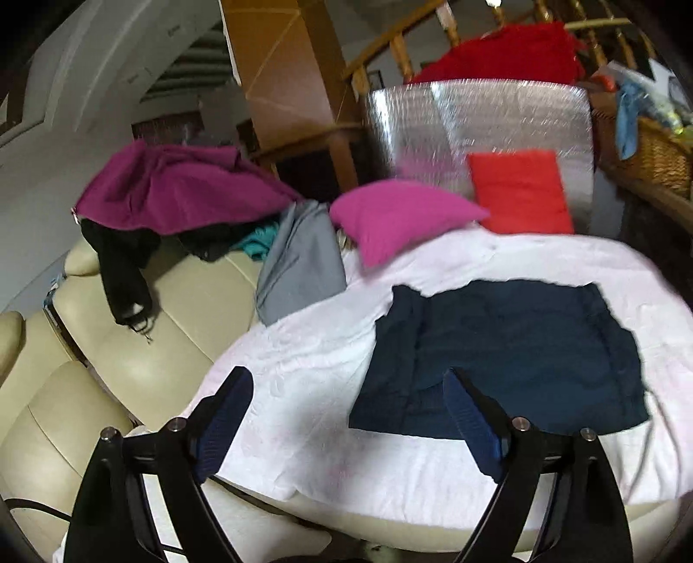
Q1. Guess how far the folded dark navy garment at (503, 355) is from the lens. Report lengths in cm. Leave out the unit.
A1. 35.6

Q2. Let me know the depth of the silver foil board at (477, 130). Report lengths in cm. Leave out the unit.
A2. 89.1

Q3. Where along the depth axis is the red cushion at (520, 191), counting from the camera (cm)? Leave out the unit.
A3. 82.8

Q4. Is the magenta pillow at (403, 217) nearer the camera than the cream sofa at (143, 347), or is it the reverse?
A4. cream sofa

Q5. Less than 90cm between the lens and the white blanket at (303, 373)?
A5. yes

